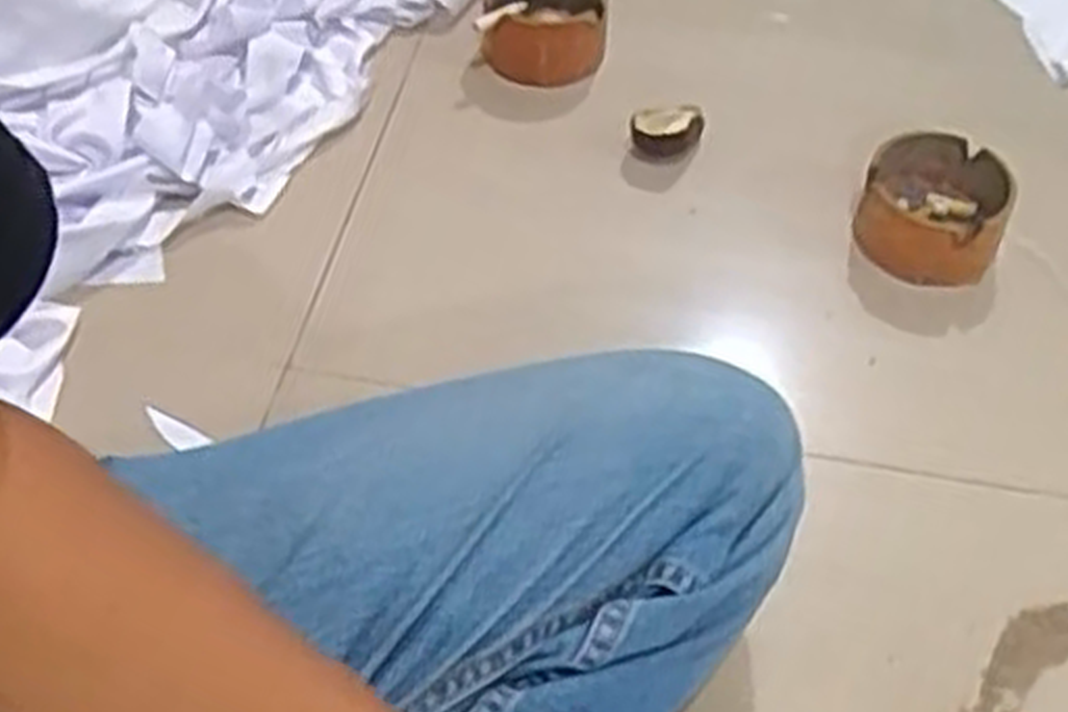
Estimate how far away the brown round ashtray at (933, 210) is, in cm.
76.4
